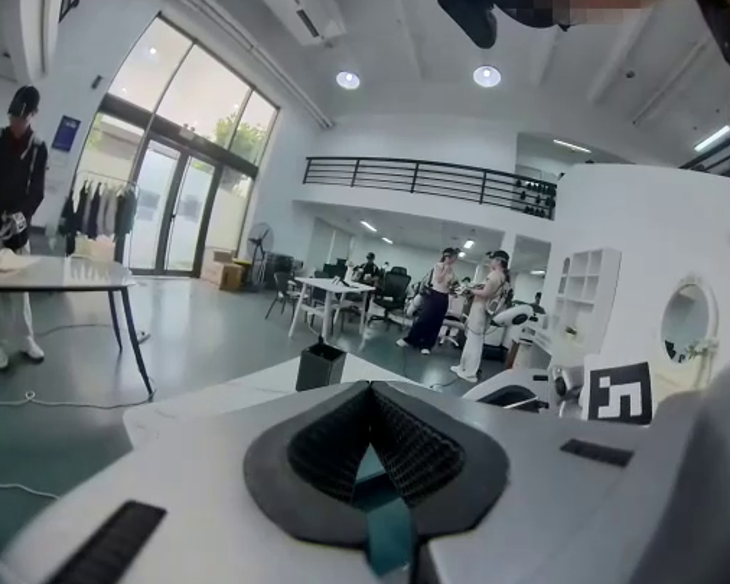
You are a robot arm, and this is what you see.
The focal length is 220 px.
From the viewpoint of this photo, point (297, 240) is 18.8 ft away.
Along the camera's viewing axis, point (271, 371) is 1.9 ft out.
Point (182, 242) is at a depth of 10.8 ft.
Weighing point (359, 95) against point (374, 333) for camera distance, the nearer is point (374, 333).
